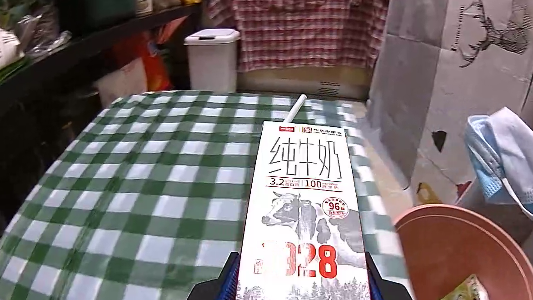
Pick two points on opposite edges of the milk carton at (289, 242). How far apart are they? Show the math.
Real size ≈ 4.5 cm
Edges: (242, 241), (363, 245)
Size in pixels = √((363 - 242)² + (245 - 241)²) = 121 px
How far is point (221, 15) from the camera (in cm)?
101.4
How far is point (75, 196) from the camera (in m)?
0.26
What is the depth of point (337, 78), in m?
1.31
